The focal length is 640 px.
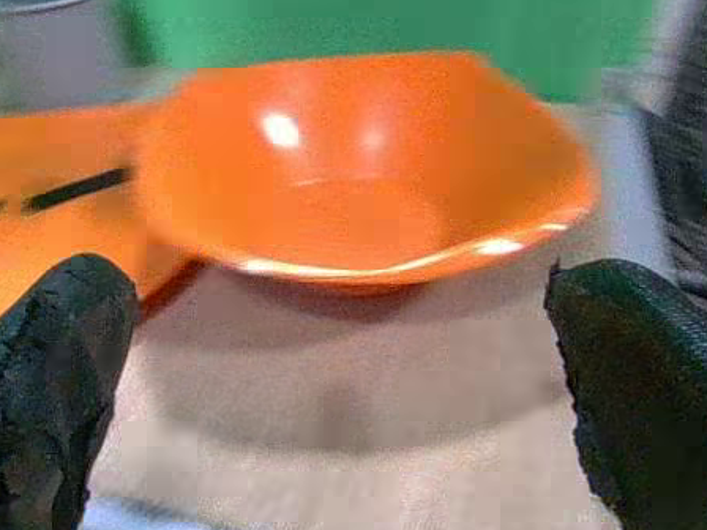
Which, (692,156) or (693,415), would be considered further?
(692,156)

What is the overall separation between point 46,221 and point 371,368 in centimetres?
17.6

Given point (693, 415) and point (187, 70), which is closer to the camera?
point (693, 415)

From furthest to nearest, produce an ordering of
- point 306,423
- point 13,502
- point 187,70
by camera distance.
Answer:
1. point 187,70
2. point 306,423
3. point 13,502

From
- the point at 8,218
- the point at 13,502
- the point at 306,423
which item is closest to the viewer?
the point at 13,502

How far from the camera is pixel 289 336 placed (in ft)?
0.787

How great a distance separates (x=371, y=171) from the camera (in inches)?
12.31

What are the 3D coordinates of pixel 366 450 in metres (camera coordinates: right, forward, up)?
(0.004, 0.201, -0.058)

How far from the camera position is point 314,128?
0.317 meters

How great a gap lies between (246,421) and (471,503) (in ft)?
0.240

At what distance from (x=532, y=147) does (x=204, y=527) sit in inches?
7.36

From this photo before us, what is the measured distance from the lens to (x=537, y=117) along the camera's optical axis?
26.8cm

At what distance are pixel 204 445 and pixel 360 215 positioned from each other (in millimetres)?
136

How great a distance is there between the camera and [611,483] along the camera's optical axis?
0.282 ft

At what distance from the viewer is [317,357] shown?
0.233 meters

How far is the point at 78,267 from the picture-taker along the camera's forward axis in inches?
3.43

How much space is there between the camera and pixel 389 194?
0.305 metres

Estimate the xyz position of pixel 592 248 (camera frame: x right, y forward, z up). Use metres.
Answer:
(0.105, 0.291, 0.008)

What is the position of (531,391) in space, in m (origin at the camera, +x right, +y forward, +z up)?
(0.060, 0.225, -0.043)

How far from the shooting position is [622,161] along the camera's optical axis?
351 mm

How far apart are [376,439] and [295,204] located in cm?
13.4

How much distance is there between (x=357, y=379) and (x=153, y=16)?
13.06 inches

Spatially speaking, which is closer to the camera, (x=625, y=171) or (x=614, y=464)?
(x=614, y=464)
